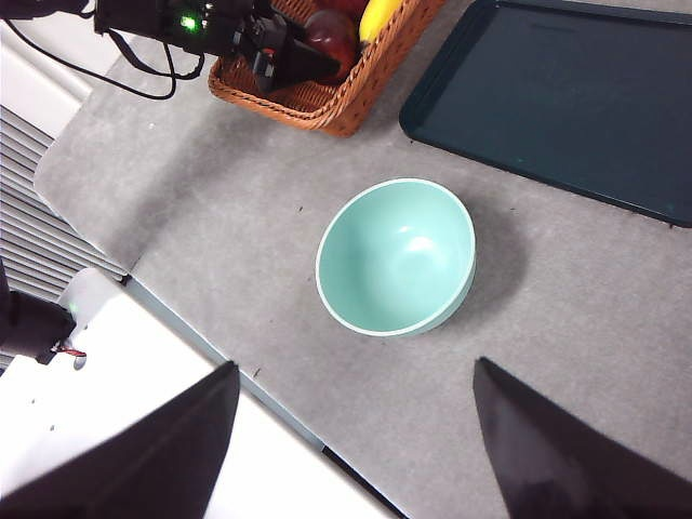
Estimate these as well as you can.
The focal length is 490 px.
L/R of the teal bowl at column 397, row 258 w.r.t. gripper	Right
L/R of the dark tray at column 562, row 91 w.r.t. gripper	Right
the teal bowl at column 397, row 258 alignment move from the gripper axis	Right by 34 mm; down by 70 mm
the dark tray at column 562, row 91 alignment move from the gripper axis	Right by 166 mm; up by 55 mm
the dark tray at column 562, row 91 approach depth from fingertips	309 mm
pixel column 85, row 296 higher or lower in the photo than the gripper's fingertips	Higher
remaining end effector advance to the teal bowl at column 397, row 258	260 mm
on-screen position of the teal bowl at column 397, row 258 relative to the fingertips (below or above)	Above
